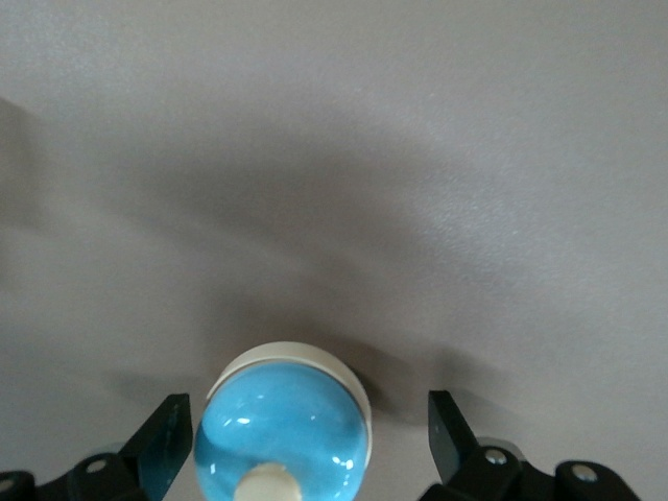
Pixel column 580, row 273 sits 14.1 centimeters from the camera.
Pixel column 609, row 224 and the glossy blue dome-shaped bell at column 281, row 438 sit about 12.9 centimeters from each other.
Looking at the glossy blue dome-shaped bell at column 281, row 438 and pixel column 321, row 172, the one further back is pixel column 321, row 172.
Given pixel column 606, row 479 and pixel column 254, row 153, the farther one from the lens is pixel column 254, row 153.
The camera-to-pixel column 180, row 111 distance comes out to 14.1 centimeters.
